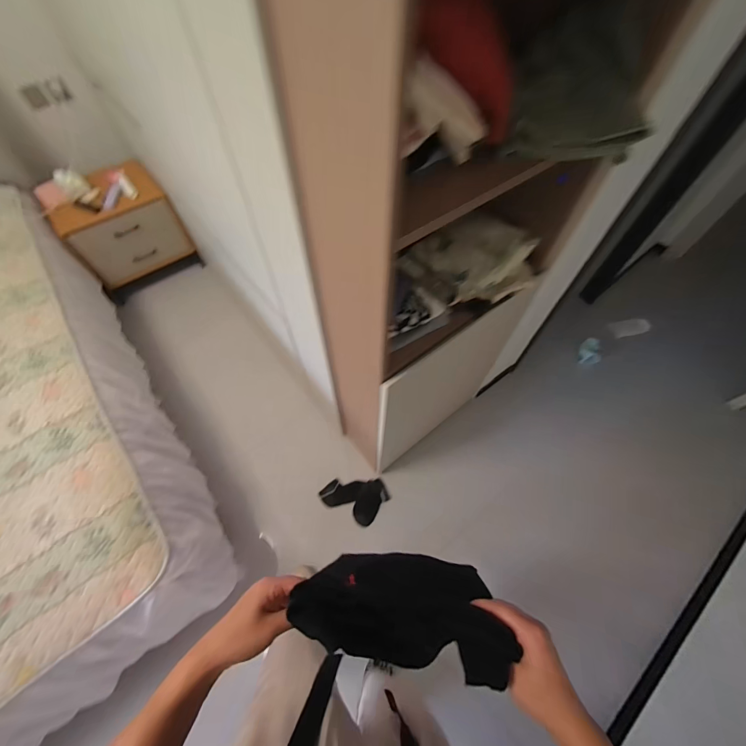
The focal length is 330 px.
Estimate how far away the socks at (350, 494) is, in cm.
137.1
